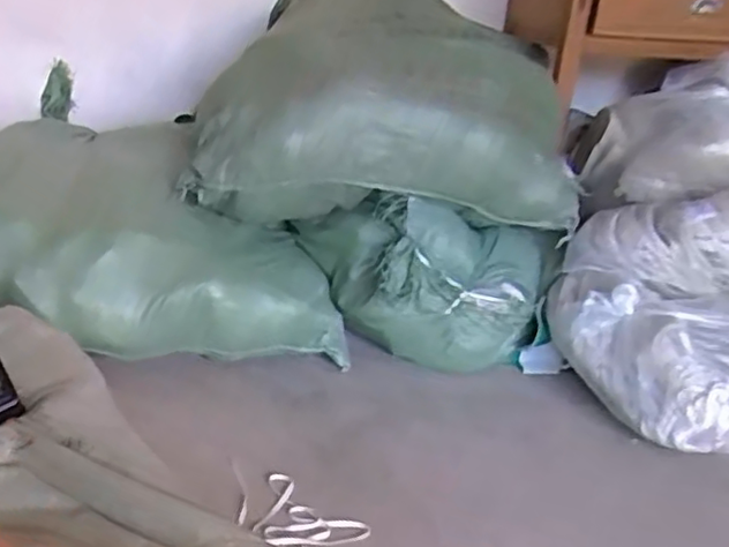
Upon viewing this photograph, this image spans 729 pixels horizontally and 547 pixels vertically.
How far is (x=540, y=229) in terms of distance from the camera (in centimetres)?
157.2

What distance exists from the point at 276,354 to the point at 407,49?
2.063ft

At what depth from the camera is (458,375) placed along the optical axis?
147.6 cm

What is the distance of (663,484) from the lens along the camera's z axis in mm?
1191

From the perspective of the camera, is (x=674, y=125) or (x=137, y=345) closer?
(x=137, y=345)

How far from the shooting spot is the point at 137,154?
1645mm

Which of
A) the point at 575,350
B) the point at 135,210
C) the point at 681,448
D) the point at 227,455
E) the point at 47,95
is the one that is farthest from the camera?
the point at 47,95

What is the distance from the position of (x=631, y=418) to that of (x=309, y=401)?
1.775 feet

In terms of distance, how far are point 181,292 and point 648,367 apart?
2.622 ft

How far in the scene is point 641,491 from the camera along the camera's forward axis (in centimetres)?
116.6

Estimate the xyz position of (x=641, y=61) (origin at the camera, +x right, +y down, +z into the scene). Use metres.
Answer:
(0.580, -0.450, 1.709)

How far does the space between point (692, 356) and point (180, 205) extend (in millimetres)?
975

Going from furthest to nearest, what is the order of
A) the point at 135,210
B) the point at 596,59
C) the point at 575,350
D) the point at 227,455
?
the point at 596,59
the point at 135,210
the point at 575,350
the point at 227,455

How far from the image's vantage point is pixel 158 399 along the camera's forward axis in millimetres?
1177

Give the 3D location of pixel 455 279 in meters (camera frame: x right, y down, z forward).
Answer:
(0.164, 0.013, 1.427)

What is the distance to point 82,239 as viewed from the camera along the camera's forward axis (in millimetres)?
1316

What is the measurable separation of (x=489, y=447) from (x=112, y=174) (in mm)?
1012

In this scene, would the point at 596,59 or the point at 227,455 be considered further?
the point at 596,59

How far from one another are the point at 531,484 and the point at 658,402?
274mm

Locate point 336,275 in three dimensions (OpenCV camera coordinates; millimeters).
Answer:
(-61, 4, 1515)

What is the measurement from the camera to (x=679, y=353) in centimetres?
127.1

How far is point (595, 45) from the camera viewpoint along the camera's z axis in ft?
5.598

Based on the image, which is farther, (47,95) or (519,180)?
(47,95)
